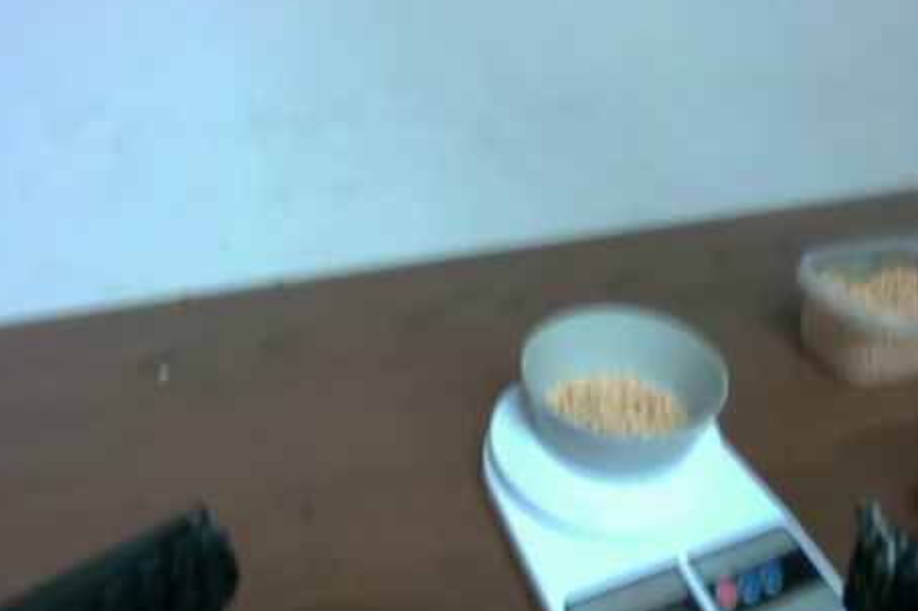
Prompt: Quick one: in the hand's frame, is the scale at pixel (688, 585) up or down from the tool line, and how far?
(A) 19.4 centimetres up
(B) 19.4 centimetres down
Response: (B)

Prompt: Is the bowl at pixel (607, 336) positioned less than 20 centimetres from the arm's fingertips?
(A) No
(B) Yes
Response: (A)

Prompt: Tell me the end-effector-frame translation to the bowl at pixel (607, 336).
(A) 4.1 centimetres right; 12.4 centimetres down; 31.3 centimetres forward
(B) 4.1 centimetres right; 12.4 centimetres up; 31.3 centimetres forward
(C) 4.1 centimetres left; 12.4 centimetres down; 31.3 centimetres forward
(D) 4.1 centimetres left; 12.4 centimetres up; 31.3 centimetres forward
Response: (A)

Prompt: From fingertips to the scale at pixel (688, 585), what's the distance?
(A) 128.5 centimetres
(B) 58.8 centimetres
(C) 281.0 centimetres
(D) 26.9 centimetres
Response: (D)

